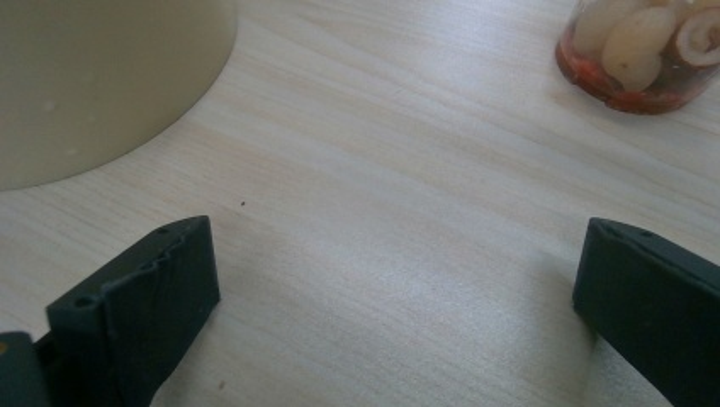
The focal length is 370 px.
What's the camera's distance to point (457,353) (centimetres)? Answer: 9.4 cm
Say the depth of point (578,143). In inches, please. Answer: 4.8 in
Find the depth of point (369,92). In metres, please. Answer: 0.131 m
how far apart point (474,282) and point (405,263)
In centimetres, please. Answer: 2.0 cm
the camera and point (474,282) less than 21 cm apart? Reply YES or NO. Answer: YES
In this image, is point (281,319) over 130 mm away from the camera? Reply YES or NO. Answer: NO
